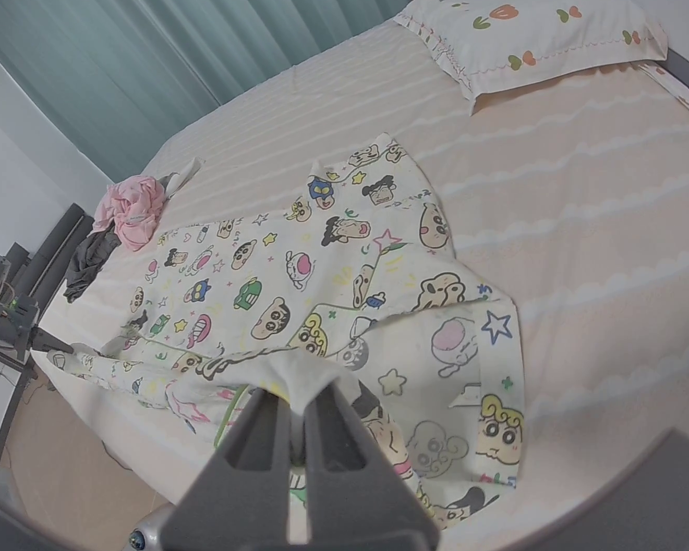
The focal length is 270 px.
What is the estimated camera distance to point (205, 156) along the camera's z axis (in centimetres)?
77.2

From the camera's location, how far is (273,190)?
44.9cm

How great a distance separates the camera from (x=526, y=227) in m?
0.240

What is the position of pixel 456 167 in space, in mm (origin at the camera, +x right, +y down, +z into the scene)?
(141, -125, 309)

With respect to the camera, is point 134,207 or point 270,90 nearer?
point 134,207

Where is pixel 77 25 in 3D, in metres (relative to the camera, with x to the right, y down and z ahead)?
(-1.693, -1.593, 0.712)

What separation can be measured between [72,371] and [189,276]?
0.824 ft

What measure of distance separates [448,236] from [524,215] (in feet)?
0.269

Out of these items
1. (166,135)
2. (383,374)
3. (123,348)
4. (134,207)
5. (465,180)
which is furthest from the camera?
(166,135)

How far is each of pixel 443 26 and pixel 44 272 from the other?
2929 millimetres

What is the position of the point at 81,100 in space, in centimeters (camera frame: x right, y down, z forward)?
(-203.4, -132.2, 118.6)

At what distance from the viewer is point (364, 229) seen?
0.302 m

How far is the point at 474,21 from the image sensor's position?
1.030 feet

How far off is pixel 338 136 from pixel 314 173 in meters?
0.139

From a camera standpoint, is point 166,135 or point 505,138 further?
point 166,135

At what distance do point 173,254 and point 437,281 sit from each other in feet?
1.573

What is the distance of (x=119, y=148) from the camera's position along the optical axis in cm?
163.9

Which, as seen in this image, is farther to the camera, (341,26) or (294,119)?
(341,26)

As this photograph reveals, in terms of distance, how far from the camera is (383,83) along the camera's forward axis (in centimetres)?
50.7

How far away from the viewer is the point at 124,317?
0.439m

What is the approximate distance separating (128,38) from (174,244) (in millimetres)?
1752

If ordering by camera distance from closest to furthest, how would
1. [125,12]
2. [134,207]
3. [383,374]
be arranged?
1. [383,374]
2. [134,207]
3. [125,12]

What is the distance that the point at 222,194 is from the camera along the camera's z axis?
1.735 ft
